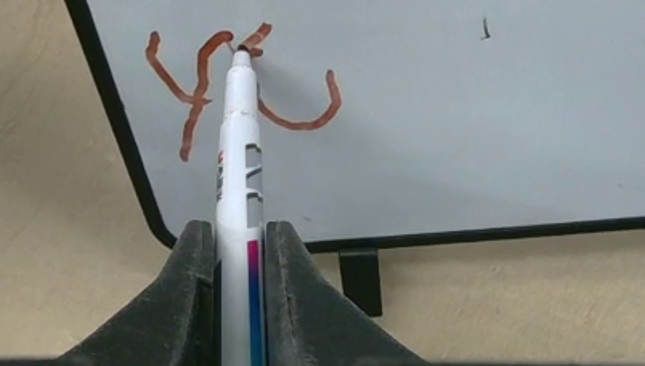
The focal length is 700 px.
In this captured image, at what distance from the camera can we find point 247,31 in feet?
0.606

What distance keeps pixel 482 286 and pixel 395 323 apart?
0.035 meters

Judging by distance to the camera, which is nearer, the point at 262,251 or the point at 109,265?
the point at 262,251

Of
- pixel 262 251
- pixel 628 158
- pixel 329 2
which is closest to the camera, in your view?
pixel 262 251

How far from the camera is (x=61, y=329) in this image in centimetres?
26.7

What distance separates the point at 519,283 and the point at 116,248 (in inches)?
6.07

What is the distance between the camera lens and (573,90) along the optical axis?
0.662ft

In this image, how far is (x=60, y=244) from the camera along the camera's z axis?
10.69 inches

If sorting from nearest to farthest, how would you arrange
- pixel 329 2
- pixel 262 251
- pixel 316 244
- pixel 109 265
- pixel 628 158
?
pixel 262 251
pixel 329 2
pixel 628 158
pixel 316 244
pixel 109 265

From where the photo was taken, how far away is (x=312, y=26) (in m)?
0.184

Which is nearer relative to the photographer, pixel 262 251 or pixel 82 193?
pixel 262 251

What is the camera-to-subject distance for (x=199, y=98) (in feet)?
0.655

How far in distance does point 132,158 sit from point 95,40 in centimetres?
4.3

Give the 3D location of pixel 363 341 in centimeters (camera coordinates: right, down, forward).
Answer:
(0.5, 1.9, 8.7)

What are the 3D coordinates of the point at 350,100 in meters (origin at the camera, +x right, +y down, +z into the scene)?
(0.007, -0.024, 0.201)

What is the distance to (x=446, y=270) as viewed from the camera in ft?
0.875

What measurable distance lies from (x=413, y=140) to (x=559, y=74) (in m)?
0.044

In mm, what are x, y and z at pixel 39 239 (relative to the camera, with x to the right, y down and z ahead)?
(-115, 23, 272)

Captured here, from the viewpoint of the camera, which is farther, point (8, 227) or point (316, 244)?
point (8, 227)

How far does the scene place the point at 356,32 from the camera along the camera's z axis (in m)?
0.186

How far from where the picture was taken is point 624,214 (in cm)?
23.8

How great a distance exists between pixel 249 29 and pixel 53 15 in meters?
0.143
